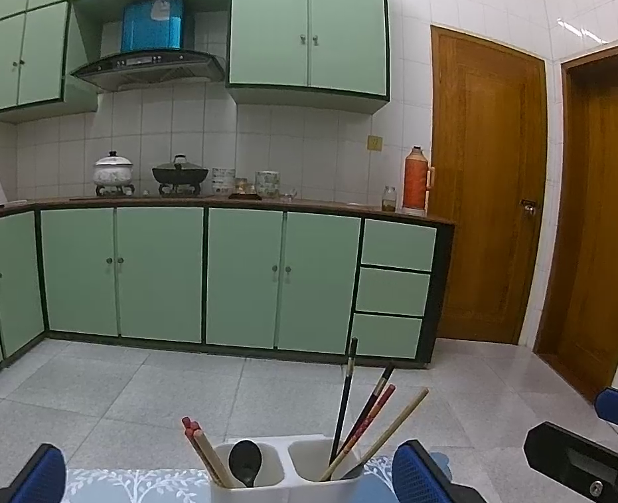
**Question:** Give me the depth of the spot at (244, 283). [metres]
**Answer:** 1.952m.

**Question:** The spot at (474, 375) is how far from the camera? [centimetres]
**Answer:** 209.1cm.

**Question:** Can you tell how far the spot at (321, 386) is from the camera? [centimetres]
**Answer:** 180.4cm.

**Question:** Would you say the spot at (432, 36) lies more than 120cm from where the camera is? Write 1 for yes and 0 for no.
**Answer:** 1

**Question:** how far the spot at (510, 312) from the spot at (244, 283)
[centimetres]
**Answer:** 190.5cm.

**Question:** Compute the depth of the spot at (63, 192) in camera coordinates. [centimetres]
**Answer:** 232.4cm.

